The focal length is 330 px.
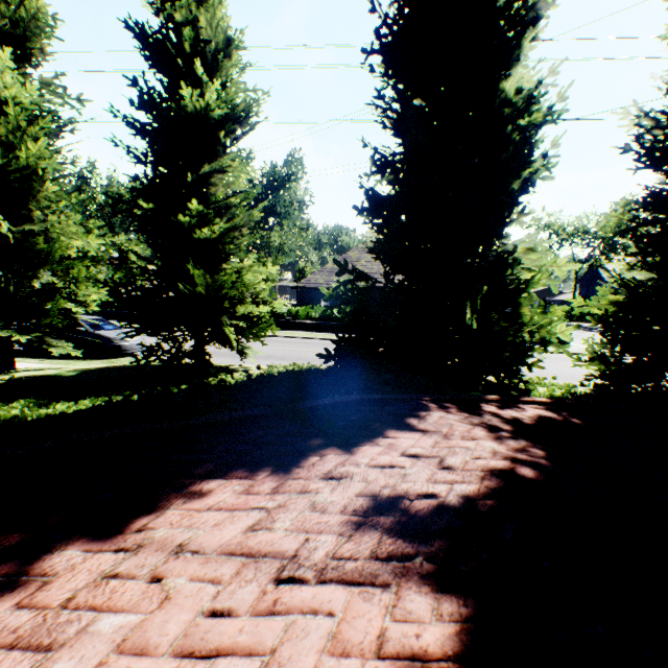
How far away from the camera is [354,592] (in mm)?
1630

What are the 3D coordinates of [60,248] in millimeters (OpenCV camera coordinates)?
(-6373, -1979, 7770)

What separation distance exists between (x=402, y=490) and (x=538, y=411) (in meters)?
3.49

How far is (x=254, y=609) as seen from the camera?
1521 millimetres

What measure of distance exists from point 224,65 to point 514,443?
29.1ft

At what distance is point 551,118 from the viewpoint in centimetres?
622

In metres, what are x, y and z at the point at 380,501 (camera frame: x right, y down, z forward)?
(0.33, 1.18, 2.35)

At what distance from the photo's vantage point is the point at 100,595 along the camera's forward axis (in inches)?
61.1

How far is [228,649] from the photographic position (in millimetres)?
1344

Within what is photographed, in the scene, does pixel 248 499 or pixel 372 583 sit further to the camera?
pixel 248 499

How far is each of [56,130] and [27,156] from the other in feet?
4.64

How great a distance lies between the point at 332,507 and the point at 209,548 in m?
0.79

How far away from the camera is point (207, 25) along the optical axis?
6699 millimetres

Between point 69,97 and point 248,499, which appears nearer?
point 248,499

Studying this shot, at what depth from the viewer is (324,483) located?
8.33 feet

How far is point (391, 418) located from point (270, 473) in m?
1.77

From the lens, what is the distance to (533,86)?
568 cm

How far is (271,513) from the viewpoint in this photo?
2.18 metres

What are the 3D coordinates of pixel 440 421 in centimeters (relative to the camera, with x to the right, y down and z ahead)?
(126, 103, 393)

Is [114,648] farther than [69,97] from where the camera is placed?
No

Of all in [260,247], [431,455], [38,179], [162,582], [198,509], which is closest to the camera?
[162,582]

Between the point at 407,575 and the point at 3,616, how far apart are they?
1.83 m

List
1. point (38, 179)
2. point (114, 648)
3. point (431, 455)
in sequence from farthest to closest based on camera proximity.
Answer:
1. point (38, 179)
2. point (431, 455)
3. point (114, 648)
